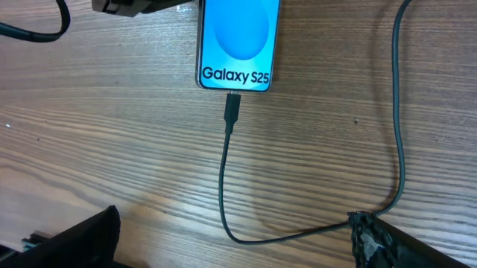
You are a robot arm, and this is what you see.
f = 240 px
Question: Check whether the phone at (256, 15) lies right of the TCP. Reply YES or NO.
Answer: YES

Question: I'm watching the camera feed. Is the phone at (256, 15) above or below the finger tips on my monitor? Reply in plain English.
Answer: The phone at (256, 15) appears above the finger tips in the picture.

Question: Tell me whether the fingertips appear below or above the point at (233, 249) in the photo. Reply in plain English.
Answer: In the photo, the fingertips are above the point at (233, 249).

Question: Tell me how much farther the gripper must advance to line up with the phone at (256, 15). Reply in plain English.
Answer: Measured along the approach axis, the fingertips are short of the phone at (256, 15) by 151 mm.

